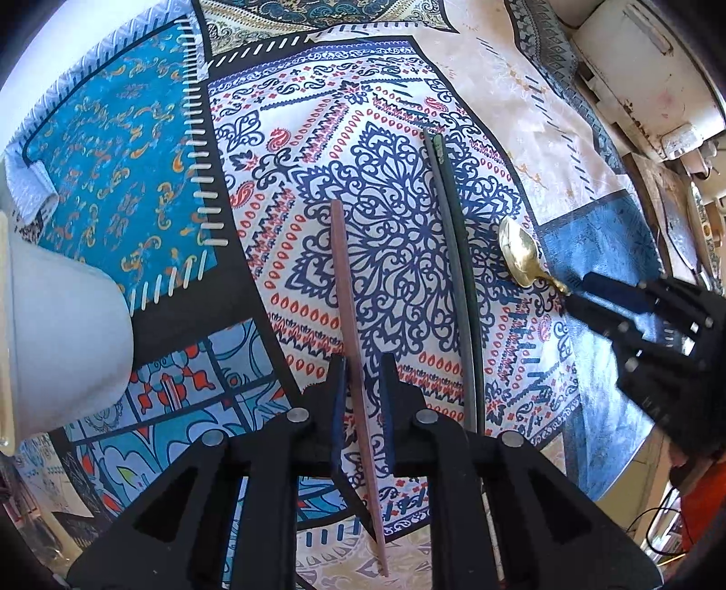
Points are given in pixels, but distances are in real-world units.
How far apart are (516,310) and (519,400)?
0.055m

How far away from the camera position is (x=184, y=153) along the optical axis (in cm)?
12.6

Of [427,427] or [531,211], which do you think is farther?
[531,211]

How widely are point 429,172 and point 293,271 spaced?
0.310 ft

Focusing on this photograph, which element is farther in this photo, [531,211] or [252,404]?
[531,211]

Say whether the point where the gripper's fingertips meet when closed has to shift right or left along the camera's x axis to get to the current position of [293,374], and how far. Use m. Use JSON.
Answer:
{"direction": "left", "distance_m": 0.032}

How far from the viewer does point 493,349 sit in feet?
0.460

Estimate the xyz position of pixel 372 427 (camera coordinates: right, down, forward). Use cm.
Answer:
(0.4, 6.6, 12.6)

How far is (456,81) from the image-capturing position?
0.163 metres

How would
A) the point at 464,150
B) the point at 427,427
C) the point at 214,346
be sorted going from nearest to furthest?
the point at 427,427, the point at 214,346, the point at 464,150

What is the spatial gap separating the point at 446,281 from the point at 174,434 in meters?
0.168

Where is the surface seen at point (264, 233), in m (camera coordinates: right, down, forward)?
(-0.048, -0.029, 0.128)

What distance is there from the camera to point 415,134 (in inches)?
5.88

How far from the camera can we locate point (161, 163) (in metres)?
0.123

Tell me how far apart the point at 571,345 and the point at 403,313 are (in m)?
0.126

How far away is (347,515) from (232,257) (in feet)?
0.491

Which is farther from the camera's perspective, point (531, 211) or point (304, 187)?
point (531, 211)

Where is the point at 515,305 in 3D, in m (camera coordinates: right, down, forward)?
(0.088, 0.008, 0.146)

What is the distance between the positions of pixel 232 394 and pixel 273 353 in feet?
0.100

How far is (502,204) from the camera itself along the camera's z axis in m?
0.150

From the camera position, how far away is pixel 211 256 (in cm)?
12.3

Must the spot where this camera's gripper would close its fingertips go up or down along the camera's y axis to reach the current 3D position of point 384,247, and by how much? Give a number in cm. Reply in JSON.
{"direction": "up", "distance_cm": 5.7}

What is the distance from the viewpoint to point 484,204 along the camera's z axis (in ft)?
0.486

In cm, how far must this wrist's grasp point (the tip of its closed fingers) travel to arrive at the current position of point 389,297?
3.5

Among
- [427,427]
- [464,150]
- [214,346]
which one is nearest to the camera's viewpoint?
[427,427]

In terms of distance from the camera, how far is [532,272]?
14.4 centimetres

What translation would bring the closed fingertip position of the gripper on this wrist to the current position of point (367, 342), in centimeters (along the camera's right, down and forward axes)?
(0.2, -1.1, 0.0)
